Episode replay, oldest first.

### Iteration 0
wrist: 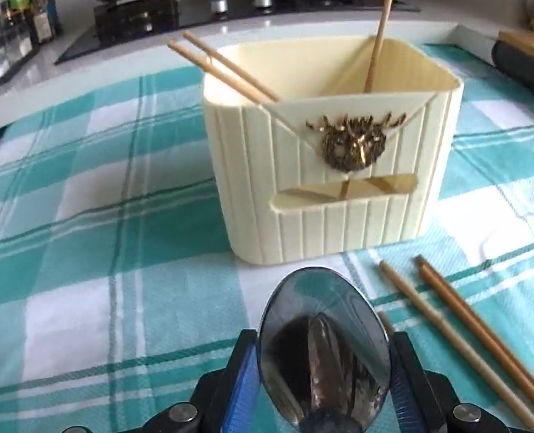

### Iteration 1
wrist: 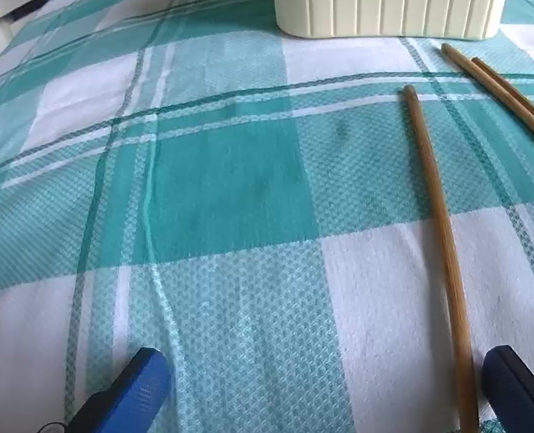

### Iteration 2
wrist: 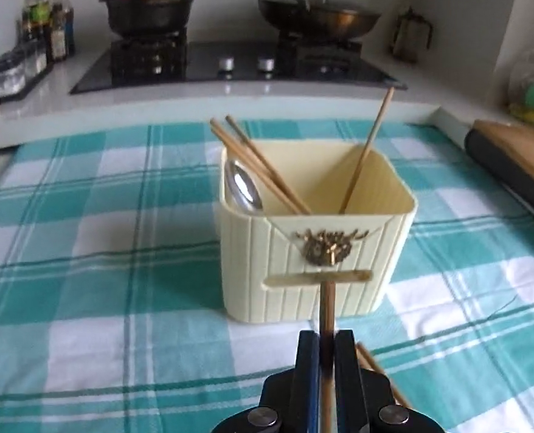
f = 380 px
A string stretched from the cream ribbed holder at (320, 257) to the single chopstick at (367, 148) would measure 14.4 centimetres.
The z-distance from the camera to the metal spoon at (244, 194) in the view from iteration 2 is 34.7 centimetres.
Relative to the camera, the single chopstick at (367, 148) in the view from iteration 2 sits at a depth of 37.4 centimetres.
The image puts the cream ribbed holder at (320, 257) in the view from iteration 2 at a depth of 29.5 centimetres.
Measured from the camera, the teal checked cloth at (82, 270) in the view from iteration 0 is 28.4 centimetres away.
